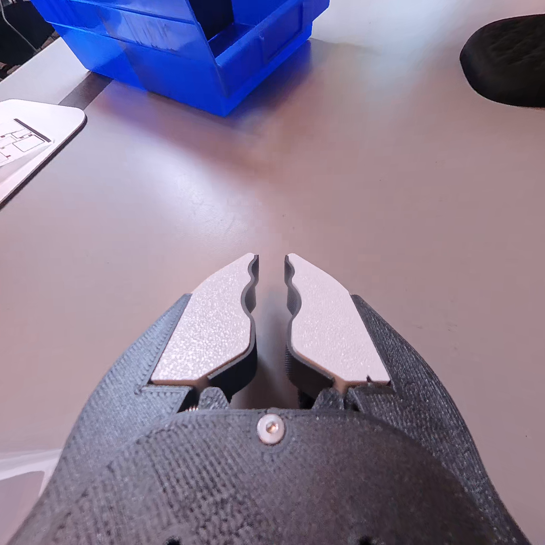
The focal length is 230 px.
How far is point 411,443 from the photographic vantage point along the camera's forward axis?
0.158ft

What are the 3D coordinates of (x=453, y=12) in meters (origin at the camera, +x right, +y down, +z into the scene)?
(0.232, -0.335, 0.294)

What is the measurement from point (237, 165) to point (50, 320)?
0.196 metres

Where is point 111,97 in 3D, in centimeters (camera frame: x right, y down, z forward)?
(-20.7, -22.5, 29.4)

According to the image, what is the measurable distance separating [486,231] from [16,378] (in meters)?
0.339

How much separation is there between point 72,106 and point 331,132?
0.331 meters

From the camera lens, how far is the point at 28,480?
127 millimetres

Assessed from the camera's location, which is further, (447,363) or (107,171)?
(107,171)

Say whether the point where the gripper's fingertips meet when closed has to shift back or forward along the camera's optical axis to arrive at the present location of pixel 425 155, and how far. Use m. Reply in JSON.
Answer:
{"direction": "forward", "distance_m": 0.055}

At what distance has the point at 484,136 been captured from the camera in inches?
7.91

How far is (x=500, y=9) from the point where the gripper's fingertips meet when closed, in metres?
0.449

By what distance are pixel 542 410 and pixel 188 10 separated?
1.097 ft

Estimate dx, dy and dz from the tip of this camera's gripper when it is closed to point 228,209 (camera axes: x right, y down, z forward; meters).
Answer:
(-0.038, -0.045, 0.053)

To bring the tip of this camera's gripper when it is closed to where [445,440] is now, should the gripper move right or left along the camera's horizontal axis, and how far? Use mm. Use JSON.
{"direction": "right", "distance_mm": 40}

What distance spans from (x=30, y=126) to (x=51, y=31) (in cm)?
201.3

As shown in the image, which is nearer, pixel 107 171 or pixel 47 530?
pixel 47 530

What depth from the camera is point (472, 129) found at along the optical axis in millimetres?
206

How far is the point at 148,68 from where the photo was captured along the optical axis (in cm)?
25.0

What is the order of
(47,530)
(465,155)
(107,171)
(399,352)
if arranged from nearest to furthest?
1. (47,530)
2. (399,352)
3. (465,155)
4. (107,171)

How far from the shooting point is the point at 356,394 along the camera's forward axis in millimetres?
61

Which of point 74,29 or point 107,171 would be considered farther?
point 74,29

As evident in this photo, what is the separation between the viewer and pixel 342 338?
2.98 inches

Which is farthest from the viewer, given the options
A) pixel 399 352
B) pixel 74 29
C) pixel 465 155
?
pixel 74 29

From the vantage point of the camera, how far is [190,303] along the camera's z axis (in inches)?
3.54

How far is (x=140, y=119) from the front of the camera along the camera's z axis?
10.52 inches

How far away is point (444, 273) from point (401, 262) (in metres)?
0.027

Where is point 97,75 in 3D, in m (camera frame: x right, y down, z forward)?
(-0.248, -0.278, 0.323)
